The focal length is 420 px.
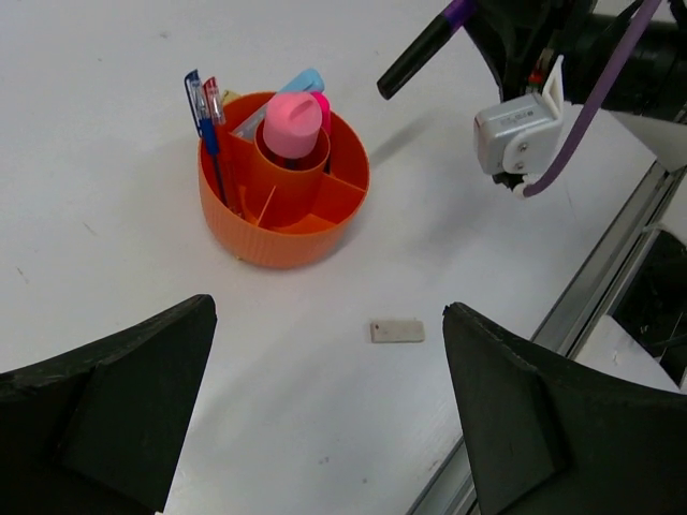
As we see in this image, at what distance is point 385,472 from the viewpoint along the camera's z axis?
373 mm

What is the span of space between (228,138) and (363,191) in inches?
4.82

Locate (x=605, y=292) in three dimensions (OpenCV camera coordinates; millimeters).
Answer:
(337, 40, 537)

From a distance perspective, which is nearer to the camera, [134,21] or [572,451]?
[572,451]

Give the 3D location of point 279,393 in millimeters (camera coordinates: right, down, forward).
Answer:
(-57, 117, 374)

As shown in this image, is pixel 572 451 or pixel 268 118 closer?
pixel 572 451

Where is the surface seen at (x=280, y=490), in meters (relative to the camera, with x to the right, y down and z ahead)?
(-0.052, 0.189, 0.344)

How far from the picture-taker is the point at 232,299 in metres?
0.395

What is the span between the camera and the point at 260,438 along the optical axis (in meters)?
0.355

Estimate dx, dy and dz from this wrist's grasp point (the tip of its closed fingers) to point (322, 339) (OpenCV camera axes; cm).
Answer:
(-1.4, 5.8, 25.5)

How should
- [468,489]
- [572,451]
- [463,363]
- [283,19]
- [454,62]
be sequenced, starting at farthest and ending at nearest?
1. [454,62]
2. [283,19]
3. [468,489]
4. [463,363]
5. [572,451]

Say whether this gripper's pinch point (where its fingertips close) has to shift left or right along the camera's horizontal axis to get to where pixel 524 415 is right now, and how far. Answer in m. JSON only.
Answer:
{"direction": "right", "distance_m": 0.042}

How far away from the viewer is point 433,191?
51.7 cm

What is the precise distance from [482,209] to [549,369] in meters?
0.471

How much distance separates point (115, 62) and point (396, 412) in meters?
0.478

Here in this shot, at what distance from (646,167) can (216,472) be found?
0.742 m

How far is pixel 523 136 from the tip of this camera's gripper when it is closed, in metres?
0.176

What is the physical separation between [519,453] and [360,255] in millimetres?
369

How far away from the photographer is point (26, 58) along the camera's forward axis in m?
0.434

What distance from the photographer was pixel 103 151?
1.370 feet

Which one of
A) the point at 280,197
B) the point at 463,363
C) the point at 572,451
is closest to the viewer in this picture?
the point at 572,451

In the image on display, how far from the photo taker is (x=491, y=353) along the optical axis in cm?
10.2

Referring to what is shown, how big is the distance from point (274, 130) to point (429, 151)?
0.288 meters

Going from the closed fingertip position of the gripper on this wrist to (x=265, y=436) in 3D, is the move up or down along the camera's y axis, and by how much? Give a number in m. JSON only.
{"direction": "down", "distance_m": 0.132}

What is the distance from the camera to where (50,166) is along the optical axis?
39.7 centimetres

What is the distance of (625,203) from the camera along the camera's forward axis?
61.5cm

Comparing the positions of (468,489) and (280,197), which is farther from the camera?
(468,489)
